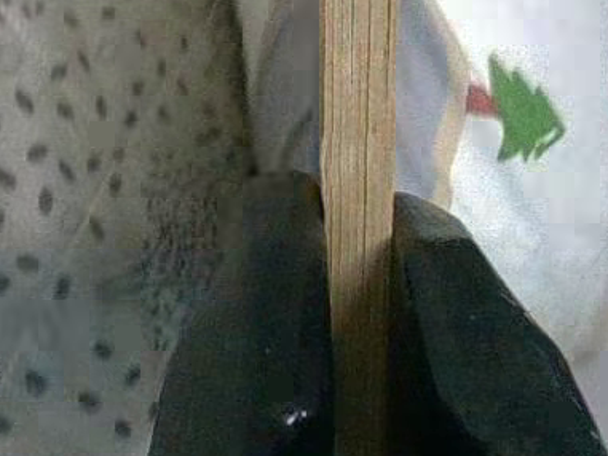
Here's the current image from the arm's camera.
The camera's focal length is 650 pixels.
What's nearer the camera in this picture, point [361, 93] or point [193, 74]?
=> Point [361, 93].
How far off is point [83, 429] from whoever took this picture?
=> 191 mm.
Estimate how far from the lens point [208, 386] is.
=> 62 mm.
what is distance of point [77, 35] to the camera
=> 211 mm.
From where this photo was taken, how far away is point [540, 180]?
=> 261 mm.
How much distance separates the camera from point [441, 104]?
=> 242 mm.
